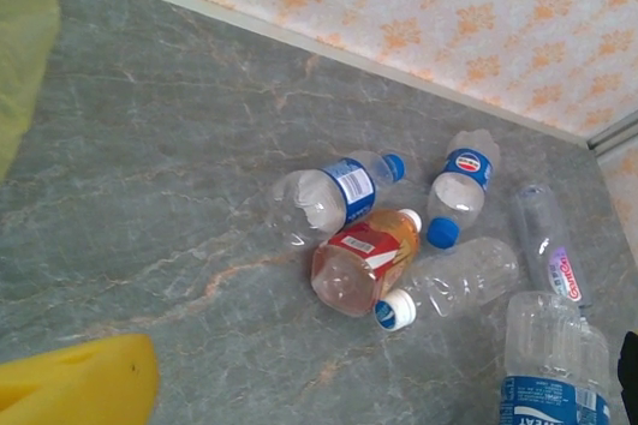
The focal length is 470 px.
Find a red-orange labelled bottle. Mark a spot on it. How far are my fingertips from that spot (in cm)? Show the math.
Where the fingertips would meet: at (384, 356), depth ≈ 9.4 cm
Red-orange labelled bottle: at (362, 264), depth ≈ 35.7 cm
Forward = object depth − fingertip depth = 35.7 − 9.4 = 26.3 cm
Right of the fingertips ≈ -1.4 cm
Down from the fingertips ≈ 2.8 cm
Distance = √(forward² + right² + down²) = √(26.3² + (-1.4)² + 2.8²) = 26.5 cm
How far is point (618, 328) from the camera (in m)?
0.629
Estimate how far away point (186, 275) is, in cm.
34.9
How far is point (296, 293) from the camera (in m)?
0.392
